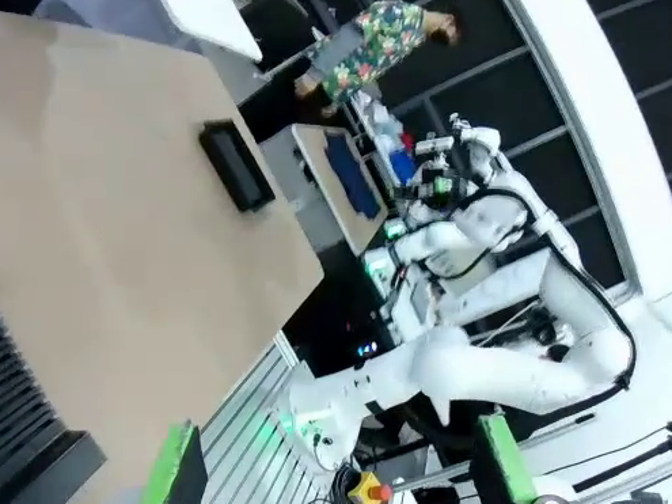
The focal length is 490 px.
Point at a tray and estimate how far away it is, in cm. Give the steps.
Location: (236, 169)
Endpoints: (210, 121), (260, 209)
Size in the image = sqrt((260 - 210)^2 + (209 - 121)^2) = 101 px
Physical size: about 19.0 cm
Depth = focal length * physical size / size in the image = 490 * 19.0 / 101 = 92.2 cm
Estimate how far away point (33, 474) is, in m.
0.29
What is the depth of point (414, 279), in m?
2.57
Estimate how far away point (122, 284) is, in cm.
52.0
